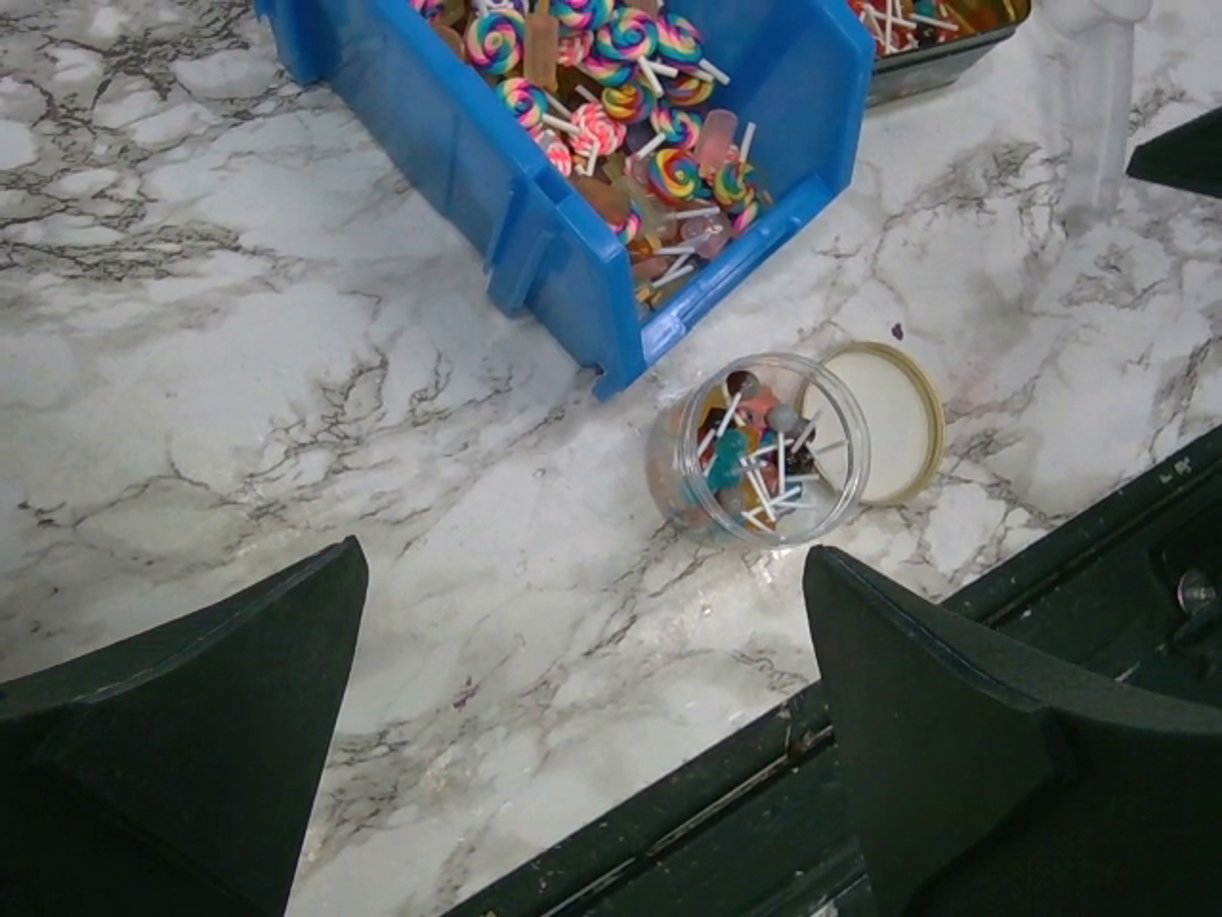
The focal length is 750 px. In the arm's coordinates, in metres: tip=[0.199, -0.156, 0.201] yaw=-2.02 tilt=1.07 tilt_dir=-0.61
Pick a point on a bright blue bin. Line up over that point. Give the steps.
Bright blue bin: pixel (795, 58)
Going straight down, the gripper lands at: (480, 583)
Error right in the image ≈ 0.109 m
Error up in the image ≈ 0.211 m
Image right, in the arm's axes = (cos(yaw), sin(yaw)) = (cos(-2.02), sin(-2.02)) = (-0.434, -0.901)
Image up, in the arm's axes = (-sin(yaw), cos(yaw)) = (0.901, -0.434)
Move = error right × image right + error up × image up = 0.109 × (-0.434, -0.901) + 0.211 × (0.901, -0.434) = (0.143, -0.190) m
New position = tip + move = (0.199, -0.156) + (0.143, -0.190) = (0.342, -0.346) m
Distance to move = √(0.143² + (-0.190)²) = 0.238 m
Lined up before the move (within 0.02 m)? 0.238 ≥ 0.02, so no
